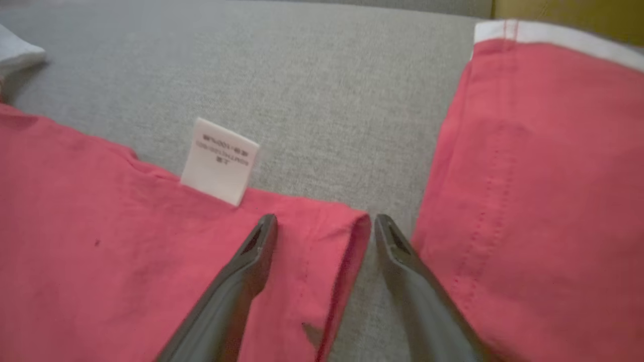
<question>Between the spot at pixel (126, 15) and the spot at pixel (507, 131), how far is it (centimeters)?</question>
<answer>29.7 centimeters</answer>
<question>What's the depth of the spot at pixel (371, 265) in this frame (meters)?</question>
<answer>0.106 meters</answer>
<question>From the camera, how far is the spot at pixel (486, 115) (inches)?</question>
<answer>3.5 inches</answer>
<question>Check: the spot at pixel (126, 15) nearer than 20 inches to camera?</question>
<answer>Yes</answer>
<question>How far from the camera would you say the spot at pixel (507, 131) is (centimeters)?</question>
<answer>8.3 centimeters</answer>
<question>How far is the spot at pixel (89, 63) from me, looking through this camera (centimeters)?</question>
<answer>17.0 centimeters</answer>
